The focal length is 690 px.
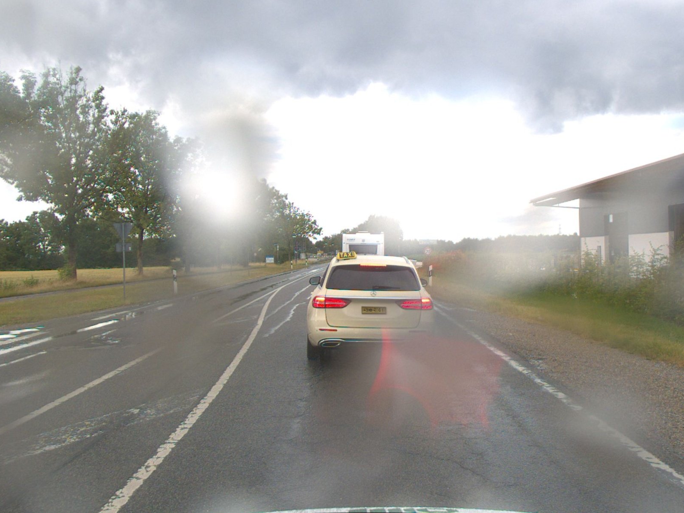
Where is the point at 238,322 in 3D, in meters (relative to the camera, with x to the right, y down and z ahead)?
(-2.34, 1.42, 15.80)

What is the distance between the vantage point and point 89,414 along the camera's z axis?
6766 mm

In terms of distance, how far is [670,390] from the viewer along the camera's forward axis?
824cm

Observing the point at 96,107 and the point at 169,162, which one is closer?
the point at 96,107

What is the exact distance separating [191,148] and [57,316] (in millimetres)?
51687

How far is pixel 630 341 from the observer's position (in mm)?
12918

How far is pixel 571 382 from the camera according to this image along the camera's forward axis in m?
8.43

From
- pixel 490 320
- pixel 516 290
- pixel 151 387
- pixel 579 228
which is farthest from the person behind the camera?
pixel 579 228

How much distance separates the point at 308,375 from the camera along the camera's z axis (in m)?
8.74

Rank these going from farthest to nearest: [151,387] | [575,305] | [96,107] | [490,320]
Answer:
[96,107], [575,305], [490,320], [151,387]

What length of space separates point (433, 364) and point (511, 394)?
5.39 feet

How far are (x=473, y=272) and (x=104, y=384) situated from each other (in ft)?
134

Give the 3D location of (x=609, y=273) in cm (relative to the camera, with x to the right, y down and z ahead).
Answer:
(855, 51, 2173)

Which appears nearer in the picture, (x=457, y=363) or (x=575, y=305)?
(x=457, y=363)

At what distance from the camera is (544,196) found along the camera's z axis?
69.7 metres

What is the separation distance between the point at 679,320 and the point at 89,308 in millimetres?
18206

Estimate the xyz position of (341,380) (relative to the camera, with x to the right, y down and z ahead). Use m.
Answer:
(-0.01, 1.51, 8.84)

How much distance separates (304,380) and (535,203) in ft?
228

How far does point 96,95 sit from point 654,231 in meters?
43.0

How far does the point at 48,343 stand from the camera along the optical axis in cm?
1299

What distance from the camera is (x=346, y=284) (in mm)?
9009

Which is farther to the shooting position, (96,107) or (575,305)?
(96,107)

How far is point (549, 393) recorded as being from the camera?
7533mm
